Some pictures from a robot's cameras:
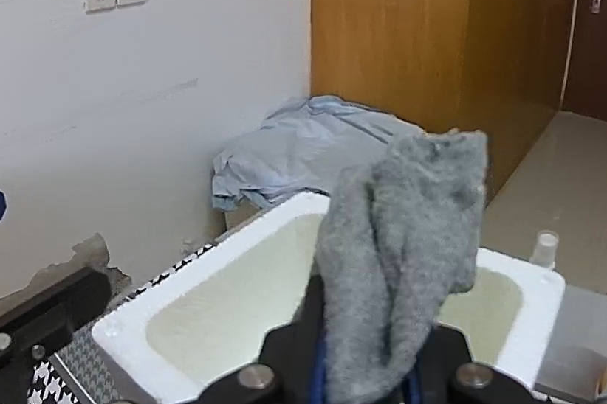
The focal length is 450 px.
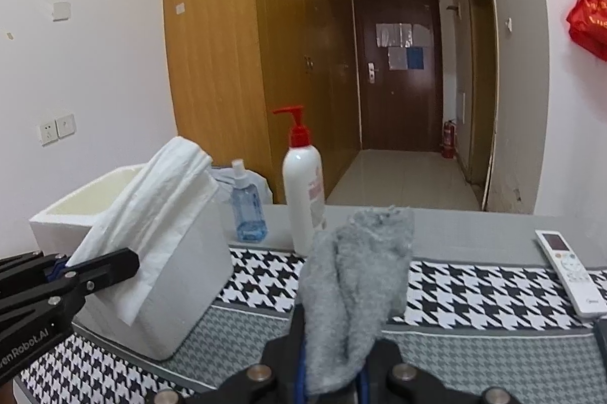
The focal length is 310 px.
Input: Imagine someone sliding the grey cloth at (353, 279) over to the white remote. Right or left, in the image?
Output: Right
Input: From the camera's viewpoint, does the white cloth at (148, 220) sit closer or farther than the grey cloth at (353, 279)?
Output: Farther
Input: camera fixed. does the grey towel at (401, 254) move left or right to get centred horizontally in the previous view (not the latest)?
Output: Left
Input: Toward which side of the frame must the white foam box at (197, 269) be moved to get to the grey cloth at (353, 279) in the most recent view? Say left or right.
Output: Right
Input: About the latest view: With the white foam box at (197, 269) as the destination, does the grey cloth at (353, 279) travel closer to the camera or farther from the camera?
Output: Farther
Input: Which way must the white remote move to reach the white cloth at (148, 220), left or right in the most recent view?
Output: Left
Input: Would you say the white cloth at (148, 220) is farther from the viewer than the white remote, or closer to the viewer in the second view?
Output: Closer
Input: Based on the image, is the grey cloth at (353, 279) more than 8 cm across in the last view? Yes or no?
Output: No
